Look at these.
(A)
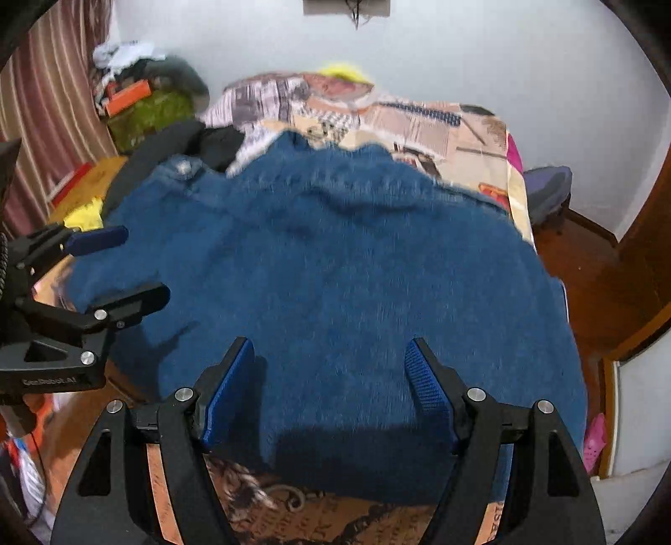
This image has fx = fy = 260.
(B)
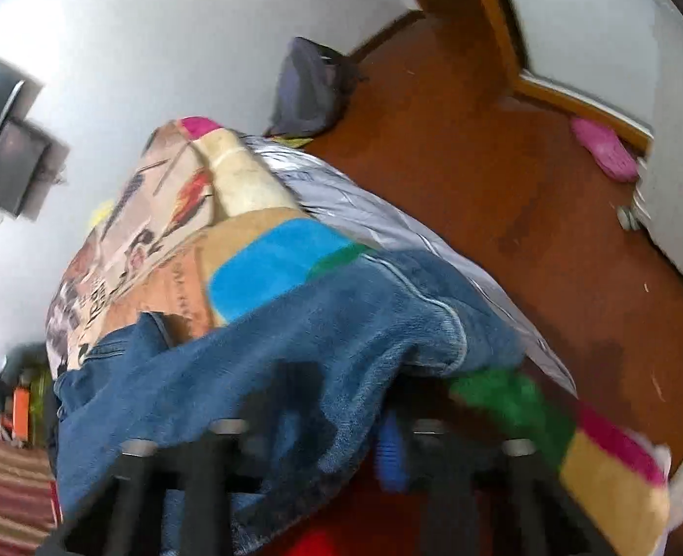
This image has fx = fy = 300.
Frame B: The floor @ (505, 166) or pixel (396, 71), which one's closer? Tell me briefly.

Should be the floor @ (505, 166).

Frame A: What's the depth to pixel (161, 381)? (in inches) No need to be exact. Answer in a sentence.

Pixel (161, 381) sits about 6 in away.

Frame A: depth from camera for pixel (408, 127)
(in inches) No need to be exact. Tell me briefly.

18 in.

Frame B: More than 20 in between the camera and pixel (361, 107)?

yes

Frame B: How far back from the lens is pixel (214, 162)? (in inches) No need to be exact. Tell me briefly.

Looks like 20 in.

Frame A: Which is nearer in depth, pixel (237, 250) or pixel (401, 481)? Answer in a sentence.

I'd say pixel (401, 481).

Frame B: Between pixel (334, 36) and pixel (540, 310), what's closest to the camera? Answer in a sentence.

It's pixel (540, 310).

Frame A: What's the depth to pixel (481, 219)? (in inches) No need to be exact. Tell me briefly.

Estimated at 7 in.

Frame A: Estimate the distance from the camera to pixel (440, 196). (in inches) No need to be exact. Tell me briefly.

7 in from the camera.

